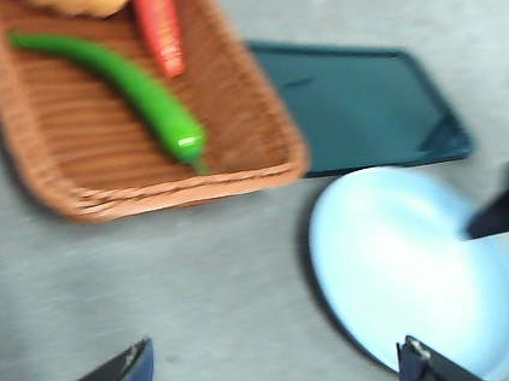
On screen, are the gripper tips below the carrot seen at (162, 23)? Yes.
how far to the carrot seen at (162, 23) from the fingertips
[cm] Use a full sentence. The carrot seen at (162, 23) sits 38.9 centimeters from the gripper's fingertips.
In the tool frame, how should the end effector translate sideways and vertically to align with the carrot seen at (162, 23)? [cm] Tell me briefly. Move 9.4 centimeters to the left and 8.5 centimeters up.
